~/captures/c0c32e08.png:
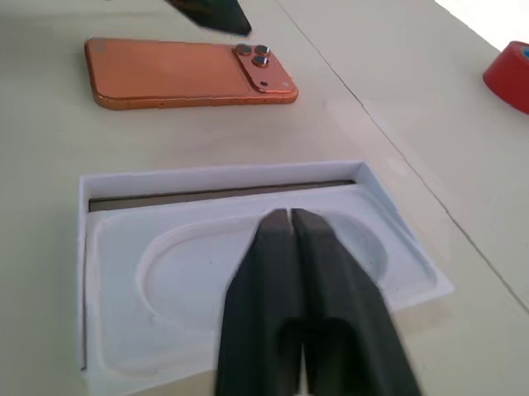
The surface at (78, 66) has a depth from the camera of 25.8 cm.
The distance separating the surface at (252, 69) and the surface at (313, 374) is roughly 26.8 cm.
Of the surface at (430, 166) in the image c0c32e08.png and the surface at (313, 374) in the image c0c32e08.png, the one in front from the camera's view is the surface at (313, 374) in the image c0c32e08.png.
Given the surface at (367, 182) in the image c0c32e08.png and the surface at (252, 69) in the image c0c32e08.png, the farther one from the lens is the surface at (252, 69) in the image c0c32e08.png.
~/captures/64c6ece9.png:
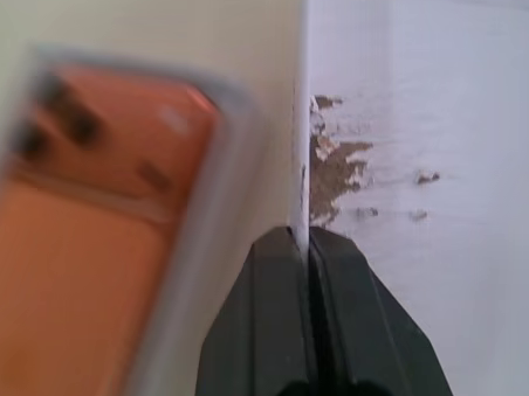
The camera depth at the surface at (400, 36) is 12.8 cm.
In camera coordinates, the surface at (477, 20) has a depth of 13.3 cm.
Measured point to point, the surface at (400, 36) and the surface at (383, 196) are 4.6 cm apart.
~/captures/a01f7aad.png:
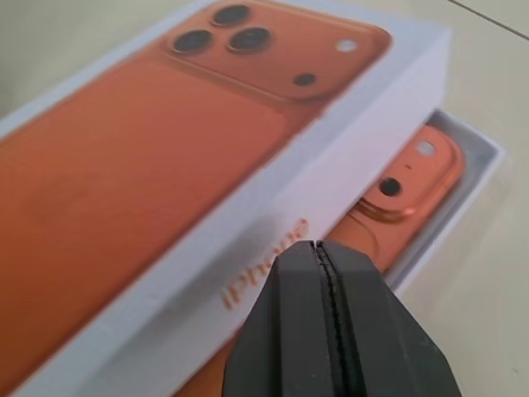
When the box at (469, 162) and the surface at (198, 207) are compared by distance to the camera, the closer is the surface at (198, 207).
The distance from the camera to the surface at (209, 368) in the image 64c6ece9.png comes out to 6.0 cm.
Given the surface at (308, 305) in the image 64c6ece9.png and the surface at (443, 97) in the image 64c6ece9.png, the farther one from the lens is the surface at (443, 97) in the image 64c6ece9.png.
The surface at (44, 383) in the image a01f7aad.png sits 8.8 cm from the camera.
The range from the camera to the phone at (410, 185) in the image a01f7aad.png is 14.6 cm.
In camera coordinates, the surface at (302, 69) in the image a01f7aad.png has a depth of 14.2 cm.
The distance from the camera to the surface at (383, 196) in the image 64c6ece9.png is 11.9 cm.
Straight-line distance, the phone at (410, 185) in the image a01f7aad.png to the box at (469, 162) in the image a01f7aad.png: 3.3 cm.
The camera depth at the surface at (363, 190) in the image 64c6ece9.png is 11.9 cm.
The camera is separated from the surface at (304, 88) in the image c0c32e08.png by 32.9 cm.
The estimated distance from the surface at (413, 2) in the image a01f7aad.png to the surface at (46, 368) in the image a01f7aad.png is 23.9 cm.
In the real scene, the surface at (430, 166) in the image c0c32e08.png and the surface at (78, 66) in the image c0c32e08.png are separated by 31.3 cm, point to point.
